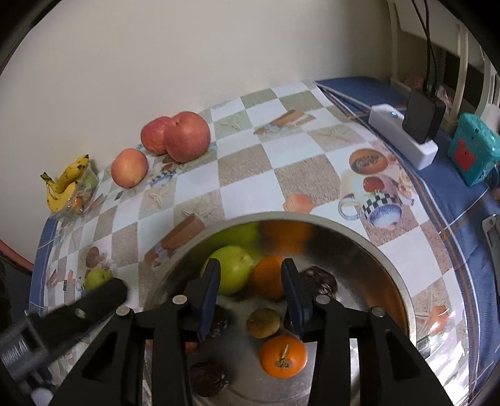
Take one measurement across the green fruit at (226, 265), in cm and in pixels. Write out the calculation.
True size: about 3.7 cm
Endpoints: (213, 252), (245, 285)
Size in the image = sqrt((245 - 213)^2 + (285 - 252)^2) = 46 px
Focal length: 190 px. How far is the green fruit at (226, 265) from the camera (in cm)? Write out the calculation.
Depth = focal length * true size / size in the image = 190 * 3.7 / 46 = 15.3 cm
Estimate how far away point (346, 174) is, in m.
0.19
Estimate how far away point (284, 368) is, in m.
0.10
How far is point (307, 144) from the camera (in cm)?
22.6
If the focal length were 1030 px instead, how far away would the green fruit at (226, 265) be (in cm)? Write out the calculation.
Depth = focal length * true size / size in the image = 1030 * 3.7 / 46 = 82.8 cm
